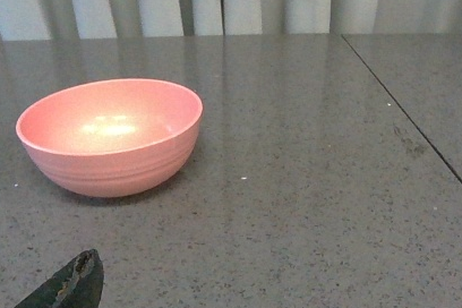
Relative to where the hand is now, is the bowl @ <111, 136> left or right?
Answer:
Left
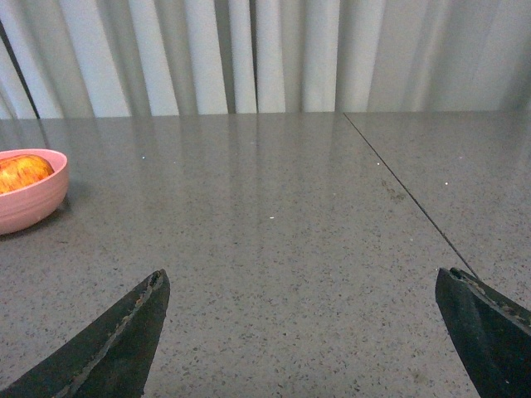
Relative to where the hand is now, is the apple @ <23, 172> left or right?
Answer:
Left
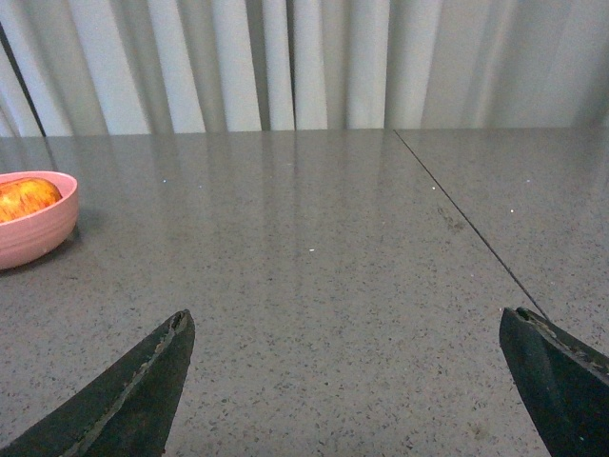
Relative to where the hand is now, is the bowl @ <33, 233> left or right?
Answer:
Left
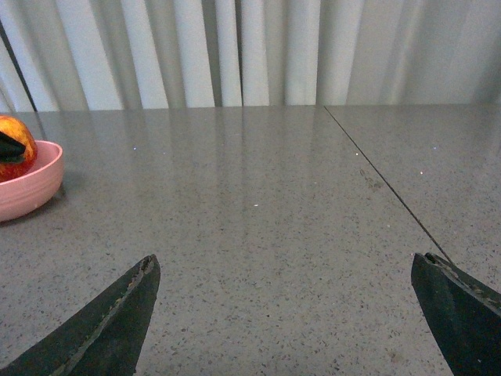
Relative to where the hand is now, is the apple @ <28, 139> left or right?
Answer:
Left
